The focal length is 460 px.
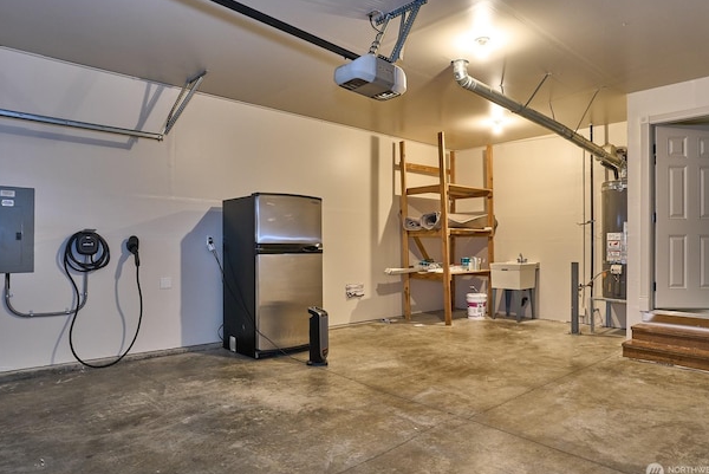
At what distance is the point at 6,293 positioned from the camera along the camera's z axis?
12.5 feet

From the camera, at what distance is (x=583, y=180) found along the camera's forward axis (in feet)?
20.9

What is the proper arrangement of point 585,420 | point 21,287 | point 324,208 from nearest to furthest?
point 585,420, point 21,287, point 324,208

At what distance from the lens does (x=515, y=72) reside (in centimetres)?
437

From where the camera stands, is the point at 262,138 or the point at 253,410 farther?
the point at 262,138

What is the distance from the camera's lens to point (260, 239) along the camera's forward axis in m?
4.45

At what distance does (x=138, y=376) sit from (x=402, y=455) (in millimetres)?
2550

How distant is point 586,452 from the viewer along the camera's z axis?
246cm

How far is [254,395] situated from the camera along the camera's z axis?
3.41 metres

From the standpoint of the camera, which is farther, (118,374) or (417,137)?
(417,137)

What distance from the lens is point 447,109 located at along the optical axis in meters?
5.54

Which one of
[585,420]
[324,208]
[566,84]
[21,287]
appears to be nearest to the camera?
[585,420]

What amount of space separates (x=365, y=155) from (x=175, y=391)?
165 inches

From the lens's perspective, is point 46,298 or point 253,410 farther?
point 46,298

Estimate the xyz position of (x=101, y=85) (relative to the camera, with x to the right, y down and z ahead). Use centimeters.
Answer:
(-238, -142, 430)

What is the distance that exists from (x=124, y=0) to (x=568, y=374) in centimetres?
444

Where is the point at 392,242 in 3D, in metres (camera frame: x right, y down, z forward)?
(0.59, 0.09, 6.97)

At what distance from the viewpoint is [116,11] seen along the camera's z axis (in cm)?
321

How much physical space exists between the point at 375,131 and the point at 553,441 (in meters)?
4.96

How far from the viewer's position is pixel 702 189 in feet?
16.1

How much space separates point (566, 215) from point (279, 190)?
4079 millimetres

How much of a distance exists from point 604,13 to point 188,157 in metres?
3.95

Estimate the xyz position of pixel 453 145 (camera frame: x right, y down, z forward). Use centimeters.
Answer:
(163, -150, 753)
